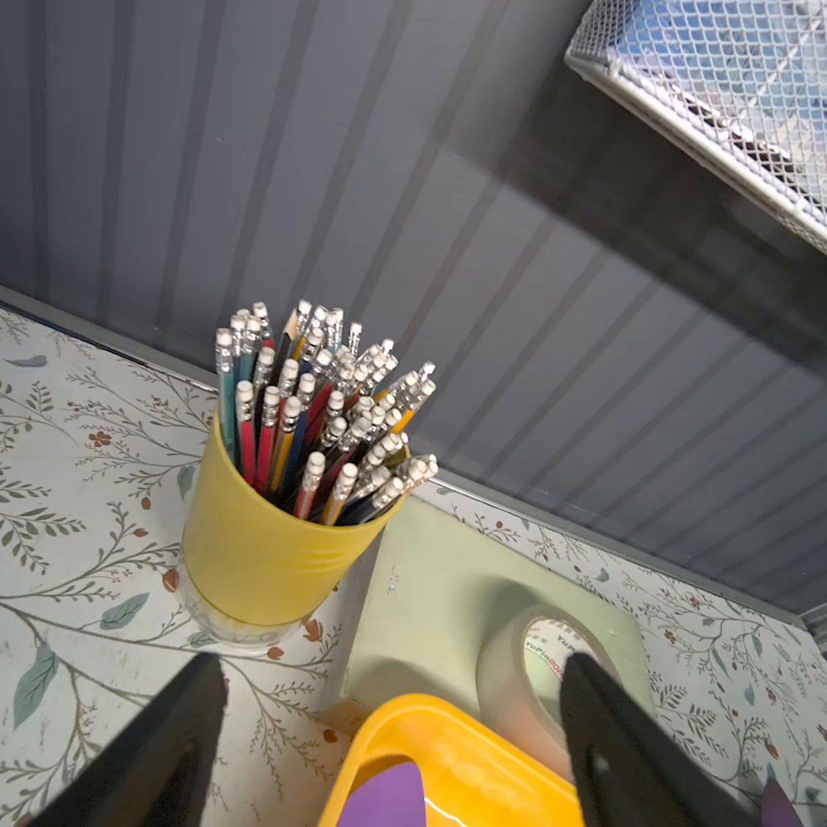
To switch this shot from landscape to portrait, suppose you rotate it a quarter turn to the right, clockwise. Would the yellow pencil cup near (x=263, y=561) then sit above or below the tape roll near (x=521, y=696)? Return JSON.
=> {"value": "above"}
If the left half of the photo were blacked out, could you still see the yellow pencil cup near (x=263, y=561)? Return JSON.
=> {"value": "no"}
